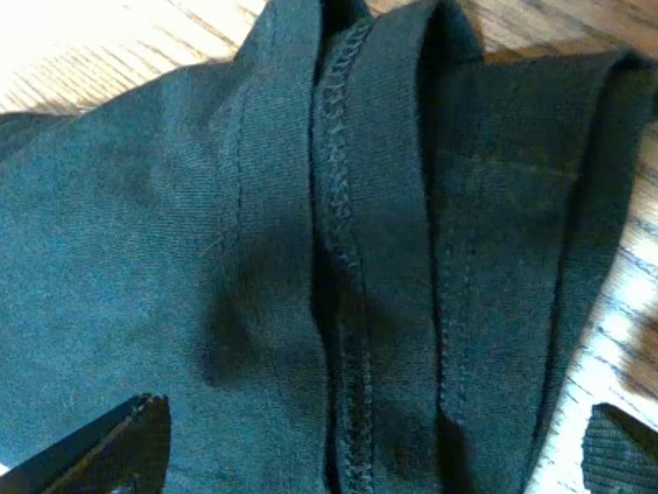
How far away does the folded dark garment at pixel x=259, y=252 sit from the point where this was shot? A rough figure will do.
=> 11 cm.
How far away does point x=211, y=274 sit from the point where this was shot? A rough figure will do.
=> 12 cm.
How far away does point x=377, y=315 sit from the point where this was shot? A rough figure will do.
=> 11 cm.
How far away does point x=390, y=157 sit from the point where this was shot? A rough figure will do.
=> 9 cm.
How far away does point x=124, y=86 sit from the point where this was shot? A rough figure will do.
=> 17 cm.
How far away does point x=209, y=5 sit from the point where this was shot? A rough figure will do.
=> 14 cm.
